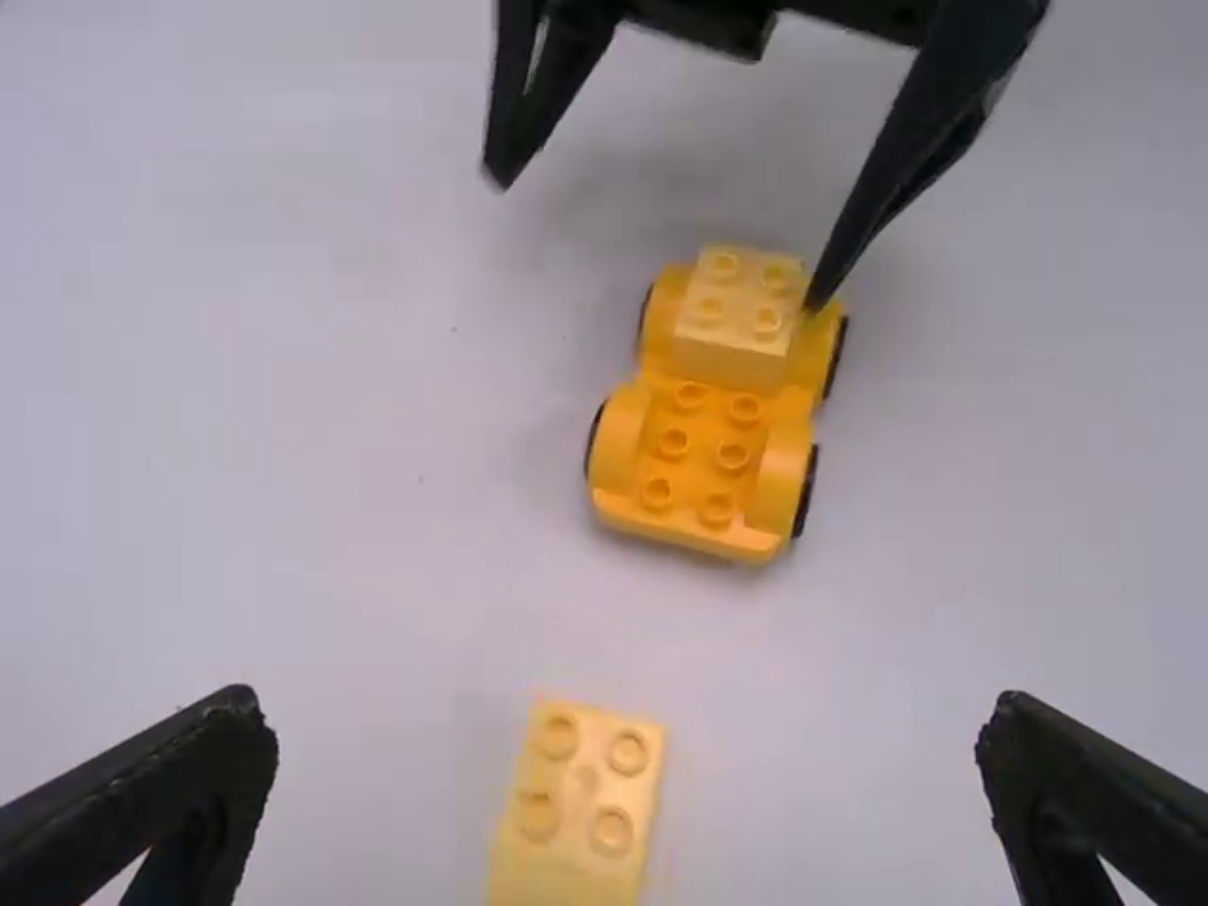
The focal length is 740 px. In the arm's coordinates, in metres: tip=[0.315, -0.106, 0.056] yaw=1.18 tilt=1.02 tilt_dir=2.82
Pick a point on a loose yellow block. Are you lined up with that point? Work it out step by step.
Loose yellow block: pixel (576, 803)
Where the gripper would land if it went straight down: (674, 815)
Gap right in the image ≈ -0.019 m
Gap up in the image ≈ 0.001 m
Image right, in the arm's axes = (cos(yaw), sin(yaw)) = (cos(1.18), sin(1.18)) = (0.381, 0.925)
Image up, in the arm's axes = (-sin(yaw), cos(yaw)) = (-0.925, 0.381)
Move = gap right · image right + gap up · image up = -0.019 · (0.381, 0.925) + 0.001 · (-0.925, 0.381) = (-0.008, -0.017) m
Target = tip + move = (0.315, -0.106) + (-0.008, -0.017) = (0.307, -0.123) m
Distance to move = √((-0.008)² + (-0.017)²) = 0.019 m
Lined up (within 0.02 m)? 0.019 < 0.02, so yes
